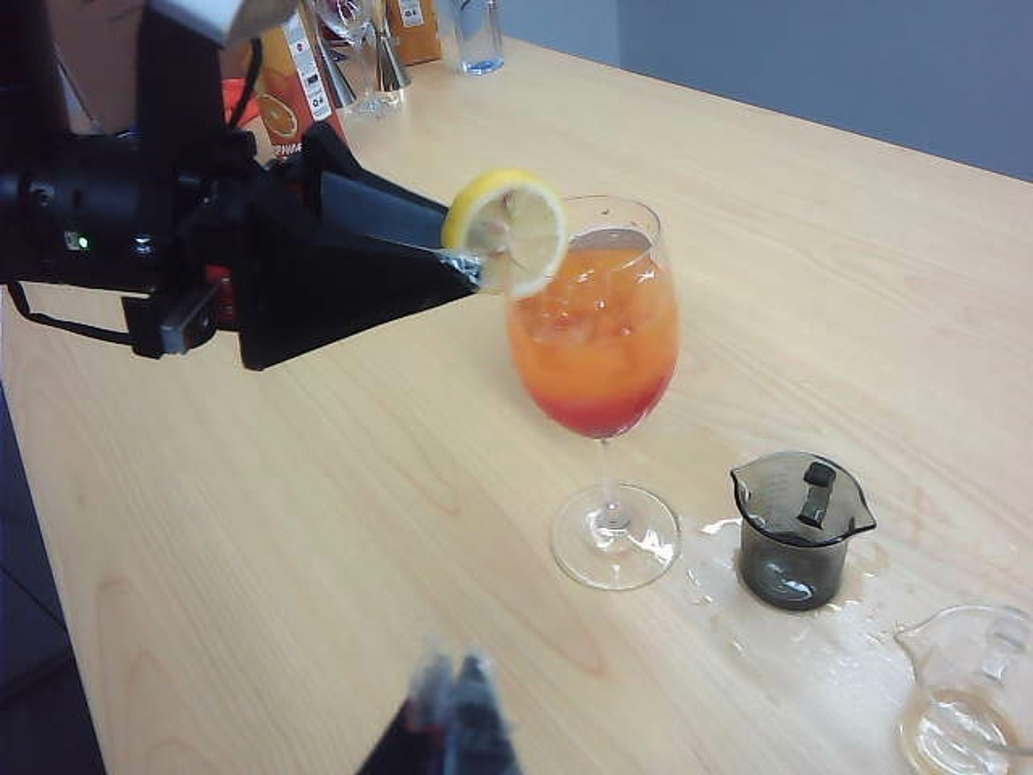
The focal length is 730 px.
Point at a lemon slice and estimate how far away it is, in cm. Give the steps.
Pixel: (507, 218)
Opposite edges: (481, 258), (554, 191)
Apparent size = sqrt((554 - 481)^2 + (258 - 191)^2) = 99 px
Real size ≈ 3.6 cm
Depth = focal length * real size / apparent size = 730 * 3.6 / 99 = 26.5 cm
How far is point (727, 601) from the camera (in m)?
0.384
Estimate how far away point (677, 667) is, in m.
0.362
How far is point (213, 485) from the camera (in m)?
0.507
